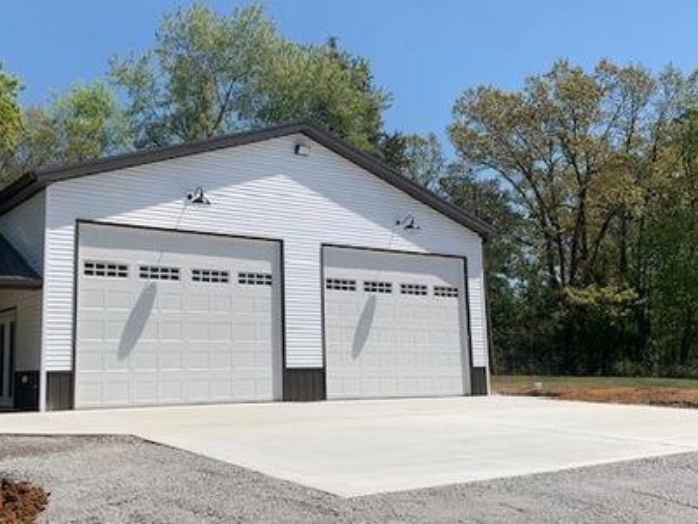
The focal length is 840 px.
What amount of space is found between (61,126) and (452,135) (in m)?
17.5

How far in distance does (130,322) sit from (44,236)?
2.11 metres

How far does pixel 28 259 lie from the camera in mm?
14546

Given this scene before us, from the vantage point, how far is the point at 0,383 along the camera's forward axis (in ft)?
51.1

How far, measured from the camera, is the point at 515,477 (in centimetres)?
726

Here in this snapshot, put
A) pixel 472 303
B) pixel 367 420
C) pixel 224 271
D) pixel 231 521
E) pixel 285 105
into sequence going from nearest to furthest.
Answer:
pixel 231 521
pixel 367 420
pixel 224 271
pixel 472 303
pixel 285 105

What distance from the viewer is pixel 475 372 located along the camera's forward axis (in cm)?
1950

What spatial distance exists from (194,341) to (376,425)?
4996 mm

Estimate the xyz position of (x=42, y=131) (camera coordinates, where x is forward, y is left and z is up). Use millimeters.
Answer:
(32513, 12081, 5139)

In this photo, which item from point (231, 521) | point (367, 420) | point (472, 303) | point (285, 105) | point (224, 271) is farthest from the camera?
point (285, 105)

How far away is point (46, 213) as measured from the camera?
14060 millimetres

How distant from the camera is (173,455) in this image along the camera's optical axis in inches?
327

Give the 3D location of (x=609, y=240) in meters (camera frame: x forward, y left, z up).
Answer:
(42.28, -12.68, 1.07)

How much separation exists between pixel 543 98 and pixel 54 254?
28.1m

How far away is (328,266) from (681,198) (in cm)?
2713

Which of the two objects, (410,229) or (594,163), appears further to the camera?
(594,163)

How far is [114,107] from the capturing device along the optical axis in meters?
36.4

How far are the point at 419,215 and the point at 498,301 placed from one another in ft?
84.5

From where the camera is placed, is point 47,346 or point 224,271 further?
point 224,271

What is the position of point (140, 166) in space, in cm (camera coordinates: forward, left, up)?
(1531, 384, 175)

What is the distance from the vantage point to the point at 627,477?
7575 millimetres

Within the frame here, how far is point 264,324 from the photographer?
1645 centimetres

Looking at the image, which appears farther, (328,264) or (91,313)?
(328,264)
